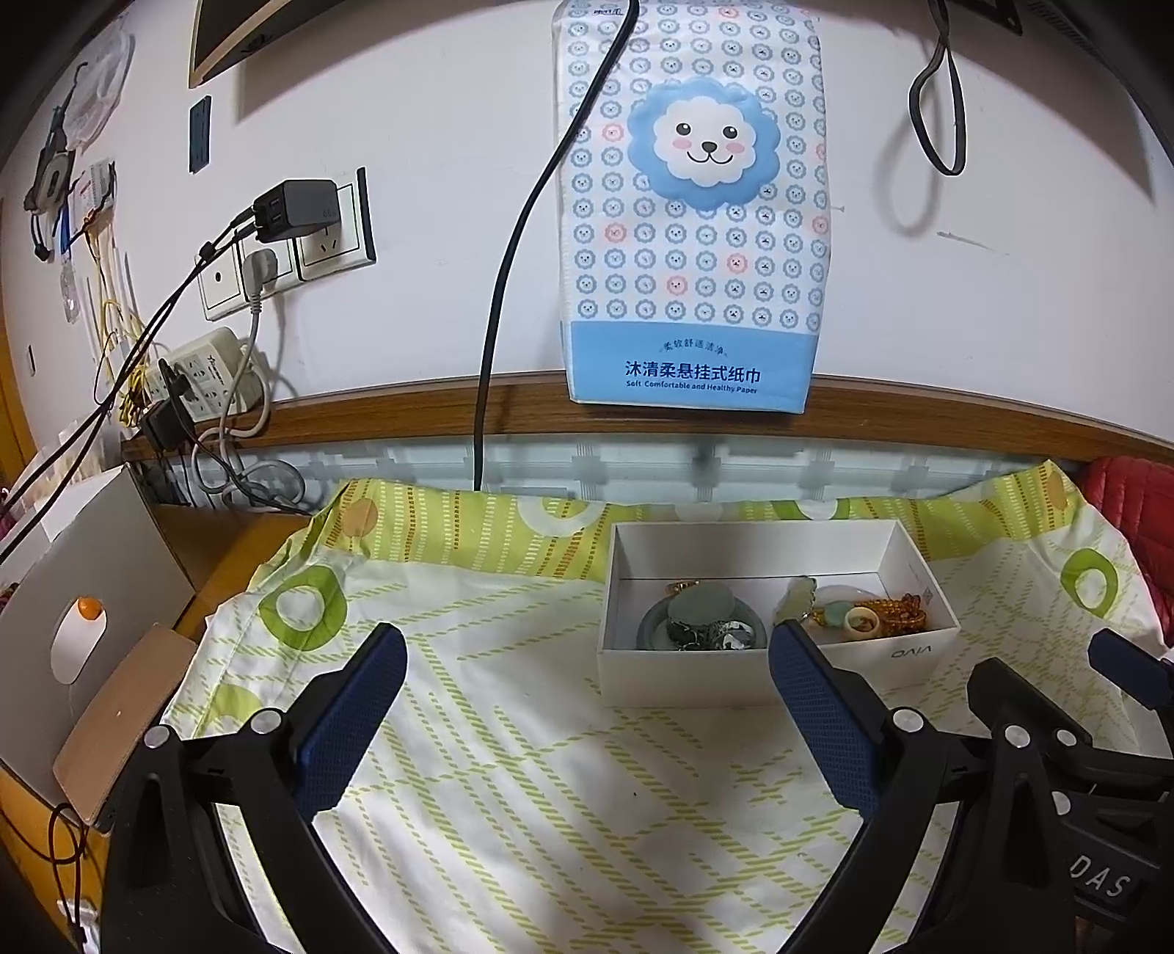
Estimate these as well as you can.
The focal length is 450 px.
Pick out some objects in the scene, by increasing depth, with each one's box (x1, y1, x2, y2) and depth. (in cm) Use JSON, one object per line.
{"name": "hanging tissue pack", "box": [554, 0, 831, 412], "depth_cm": 19.3}
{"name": "black power adapter", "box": [252, 179, 340, 243], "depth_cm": 23.2}
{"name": "white cardboard box", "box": [598, 520, 960, 707], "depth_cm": 26.4}
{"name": "white wall socket", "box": [199, 167, 376, 321], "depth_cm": 29.3}

